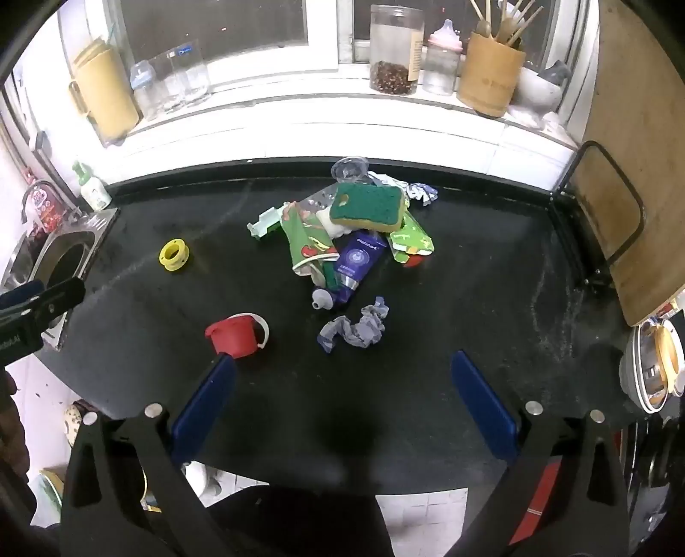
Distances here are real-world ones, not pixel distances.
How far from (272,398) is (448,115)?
0.51 m

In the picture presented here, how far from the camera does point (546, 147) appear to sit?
13.82 inches

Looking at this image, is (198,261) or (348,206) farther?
(198,261)

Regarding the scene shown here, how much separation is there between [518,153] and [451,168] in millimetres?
148

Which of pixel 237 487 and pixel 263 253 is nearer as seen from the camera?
pixel 263 253

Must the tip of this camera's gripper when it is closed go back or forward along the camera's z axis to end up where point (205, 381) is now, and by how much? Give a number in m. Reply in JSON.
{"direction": "back", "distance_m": 0.046}

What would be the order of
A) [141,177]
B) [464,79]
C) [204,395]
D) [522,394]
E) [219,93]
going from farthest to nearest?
[141,177] → [219,93] → [464,79] → [522,394] → [204,395]

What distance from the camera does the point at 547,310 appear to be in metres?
0.34

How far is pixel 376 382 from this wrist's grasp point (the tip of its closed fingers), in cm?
20.0

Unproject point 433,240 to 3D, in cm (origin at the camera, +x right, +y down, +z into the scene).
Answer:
(14.5, -6.8, 41.1)

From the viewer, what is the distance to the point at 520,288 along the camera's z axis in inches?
14.39

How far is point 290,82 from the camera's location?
0.39 m

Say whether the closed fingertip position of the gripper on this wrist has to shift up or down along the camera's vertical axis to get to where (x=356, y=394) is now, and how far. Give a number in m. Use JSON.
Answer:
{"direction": "down", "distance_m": 0.101}

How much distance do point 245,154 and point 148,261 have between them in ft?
0.94

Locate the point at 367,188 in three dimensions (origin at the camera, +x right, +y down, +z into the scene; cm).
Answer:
(3.4, -13.5, 36.4)

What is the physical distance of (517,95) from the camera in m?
0.30

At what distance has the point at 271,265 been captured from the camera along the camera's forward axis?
39.0 centimetres

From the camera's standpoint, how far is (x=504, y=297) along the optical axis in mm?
358

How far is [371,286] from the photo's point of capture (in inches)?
14.59

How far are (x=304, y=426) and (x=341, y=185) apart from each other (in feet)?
1.10

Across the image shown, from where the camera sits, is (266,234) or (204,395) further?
(266,234)

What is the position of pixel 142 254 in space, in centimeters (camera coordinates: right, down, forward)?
(-40.2, -5.4, 41.1)

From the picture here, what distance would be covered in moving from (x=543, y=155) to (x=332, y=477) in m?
0.65

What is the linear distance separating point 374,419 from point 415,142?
446 mm

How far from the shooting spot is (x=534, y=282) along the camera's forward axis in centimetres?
37.1

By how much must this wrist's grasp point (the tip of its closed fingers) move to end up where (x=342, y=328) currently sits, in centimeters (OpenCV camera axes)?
(-0.3, 2.2, 19.4)

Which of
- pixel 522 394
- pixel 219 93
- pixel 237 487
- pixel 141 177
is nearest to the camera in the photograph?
pixel 522 394
